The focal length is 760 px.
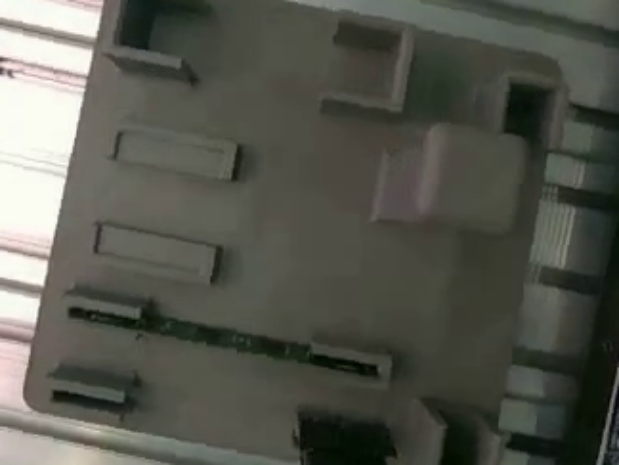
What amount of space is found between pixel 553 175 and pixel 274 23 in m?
0.150

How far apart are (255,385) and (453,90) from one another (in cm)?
16.3

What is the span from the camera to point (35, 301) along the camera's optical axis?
35.3cm

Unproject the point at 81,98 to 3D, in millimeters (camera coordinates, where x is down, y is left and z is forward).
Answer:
(-63, 107, 349)

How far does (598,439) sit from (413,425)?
0.084 metres

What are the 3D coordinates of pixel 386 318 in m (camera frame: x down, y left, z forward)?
(0.039, -0.035, 0.353)

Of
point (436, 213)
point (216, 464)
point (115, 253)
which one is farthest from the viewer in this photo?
point (216, 464)

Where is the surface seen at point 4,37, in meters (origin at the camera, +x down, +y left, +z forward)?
(-0.092, 0.144, 0.347)

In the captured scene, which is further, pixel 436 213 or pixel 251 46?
pixel 251 46

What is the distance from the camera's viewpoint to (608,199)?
36.3cm

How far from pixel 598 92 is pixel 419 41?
0.297ft

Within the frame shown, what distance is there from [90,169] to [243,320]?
0.098m

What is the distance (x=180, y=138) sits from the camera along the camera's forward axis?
1.090 ft

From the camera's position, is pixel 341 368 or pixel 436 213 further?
pixel 341 368

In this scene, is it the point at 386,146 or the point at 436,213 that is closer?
the point at 436,213

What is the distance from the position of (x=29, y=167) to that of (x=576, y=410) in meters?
0.277

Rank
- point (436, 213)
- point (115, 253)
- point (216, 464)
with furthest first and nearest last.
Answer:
point (216, 464) > point (115, 253) > point (436, 213)

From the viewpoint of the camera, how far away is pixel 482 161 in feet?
0.703

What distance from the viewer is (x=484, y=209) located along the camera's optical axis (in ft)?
0.705

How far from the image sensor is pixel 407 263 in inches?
13.89

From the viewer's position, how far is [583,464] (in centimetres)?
35.3

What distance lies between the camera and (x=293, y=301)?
0.350 m

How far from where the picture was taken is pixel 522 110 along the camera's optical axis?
33.6cm
